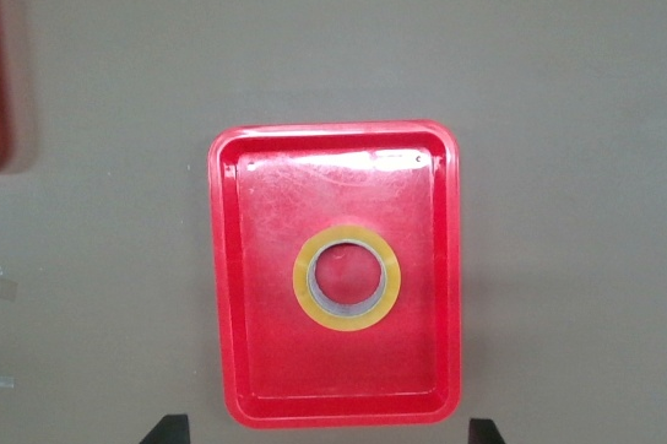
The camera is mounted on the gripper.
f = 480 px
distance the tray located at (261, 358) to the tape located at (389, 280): 18 cm
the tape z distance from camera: 50 cm
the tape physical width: 11 cm
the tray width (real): 26 cm
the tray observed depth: 55 cm
